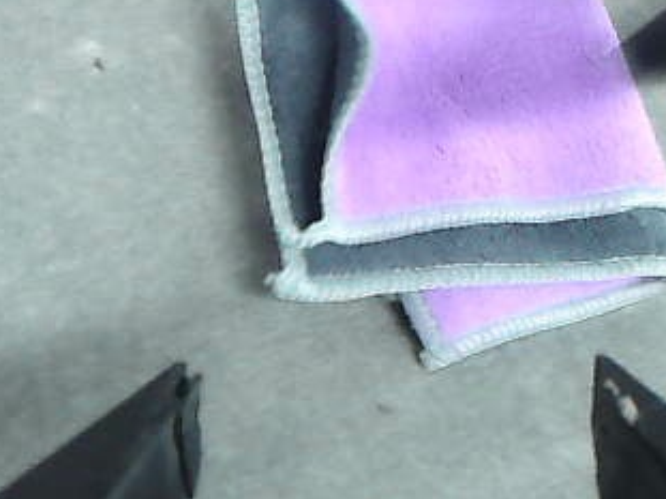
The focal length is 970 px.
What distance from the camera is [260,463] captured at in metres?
0.250

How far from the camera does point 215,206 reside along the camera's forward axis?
0.884 feet

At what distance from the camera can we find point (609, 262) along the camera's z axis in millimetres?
276

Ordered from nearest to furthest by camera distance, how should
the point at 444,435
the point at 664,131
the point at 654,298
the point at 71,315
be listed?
the point at 71,315 → the point at 444,435 → the point at 654,298 → the point at 664,131

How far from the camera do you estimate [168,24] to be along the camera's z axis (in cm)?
28.5

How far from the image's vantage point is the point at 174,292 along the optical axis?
0.257 m

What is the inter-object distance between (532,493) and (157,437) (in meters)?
0.184

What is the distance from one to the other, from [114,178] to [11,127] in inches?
1.15

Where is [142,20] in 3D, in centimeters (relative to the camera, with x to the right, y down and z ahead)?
(-5.5, -6.7, 28.2)

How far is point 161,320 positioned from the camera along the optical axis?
25.4 centimetres

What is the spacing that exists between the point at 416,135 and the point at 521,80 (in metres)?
0.040

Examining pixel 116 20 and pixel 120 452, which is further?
pixel 116 20

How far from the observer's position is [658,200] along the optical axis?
0.922ft

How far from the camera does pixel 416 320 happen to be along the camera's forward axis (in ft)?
0.889

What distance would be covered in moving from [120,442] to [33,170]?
165 millimetres

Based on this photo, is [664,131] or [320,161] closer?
[320,161]

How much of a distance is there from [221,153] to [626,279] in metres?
0.128

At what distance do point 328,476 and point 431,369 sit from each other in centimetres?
4.1

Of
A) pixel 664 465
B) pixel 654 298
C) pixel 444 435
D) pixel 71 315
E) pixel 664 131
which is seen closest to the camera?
pixel 664 465

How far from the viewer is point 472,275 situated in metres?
0.267

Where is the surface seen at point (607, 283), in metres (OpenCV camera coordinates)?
(0.083, 0.010, 0.293)

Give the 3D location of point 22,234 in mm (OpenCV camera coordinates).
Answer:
(-77, -4, 250)
